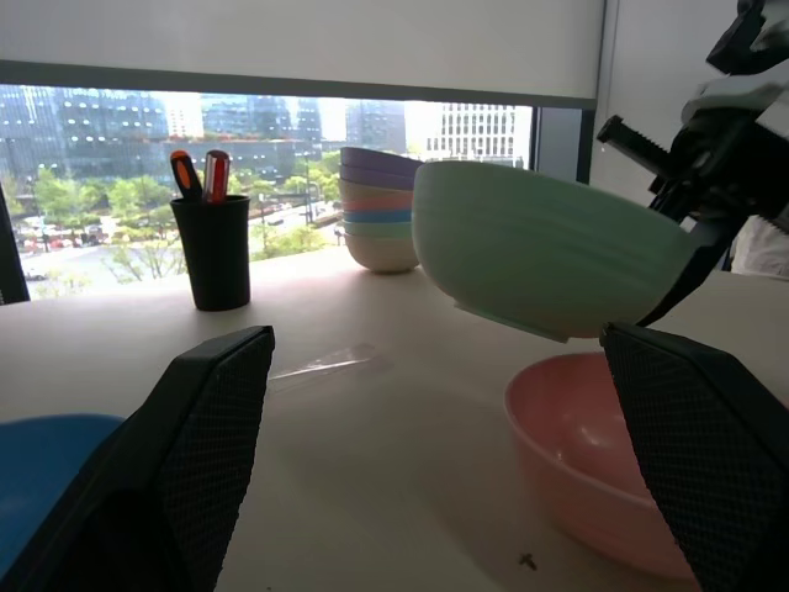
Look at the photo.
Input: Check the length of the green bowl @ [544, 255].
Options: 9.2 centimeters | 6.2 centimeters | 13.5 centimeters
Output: 13.5 centimeters
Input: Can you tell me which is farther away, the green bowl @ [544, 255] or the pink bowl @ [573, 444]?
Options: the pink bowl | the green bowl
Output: the pink bowl
